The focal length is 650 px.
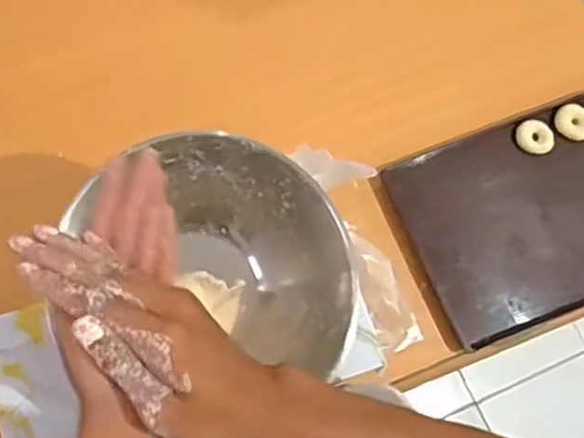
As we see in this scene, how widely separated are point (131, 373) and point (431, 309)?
0.552 metres

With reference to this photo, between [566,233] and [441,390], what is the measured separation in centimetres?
72.1

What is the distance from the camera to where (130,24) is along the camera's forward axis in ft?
2.916

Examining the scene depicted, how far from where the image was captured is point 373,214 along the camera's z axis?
0.865 meters

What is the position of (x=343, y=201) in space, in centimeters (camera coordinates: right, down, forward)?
(6.4, -2.6, 88.6)

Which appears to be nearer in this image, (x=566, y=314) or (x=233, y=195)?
(x=233, y=195)

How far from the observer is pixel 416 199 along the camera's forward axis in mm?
869

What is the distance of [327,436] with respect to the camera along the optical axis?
1.343 feet

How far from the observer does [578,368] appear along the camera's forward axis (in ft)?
5.273

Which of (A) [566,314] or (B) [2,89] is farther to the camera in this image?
(A) [566,314]

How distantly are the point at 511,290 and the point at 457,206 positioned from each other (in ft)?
0.411

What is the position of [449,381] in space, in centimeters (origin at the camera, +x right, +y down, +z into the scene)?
(33.4, 35.0, 157.0)

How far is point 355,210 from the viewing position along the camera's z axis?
880mm

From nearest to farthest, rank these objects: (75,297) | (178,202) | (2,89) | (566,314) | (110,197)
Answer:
(75,297) < (110,197) < (178,202) < (2,89) < (566,314)

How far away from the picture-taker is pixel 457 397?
1.569 m

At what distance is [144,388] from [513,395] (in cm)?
138.5

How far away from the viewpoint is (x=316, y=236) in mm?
624

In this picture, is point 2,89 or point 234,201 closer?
point 234,201

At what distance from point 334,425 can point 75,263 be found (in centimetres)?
18.1

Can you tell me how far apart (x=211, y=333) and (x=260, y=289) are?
0.276 meters

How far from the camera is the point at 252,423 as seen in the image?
1.263 ft

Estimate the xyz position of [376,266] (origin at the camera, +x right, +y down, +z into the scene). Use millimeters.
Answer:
(93, 53, 799)

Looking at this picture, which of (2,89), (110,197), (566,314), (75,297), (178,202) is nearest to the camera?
(75,297)
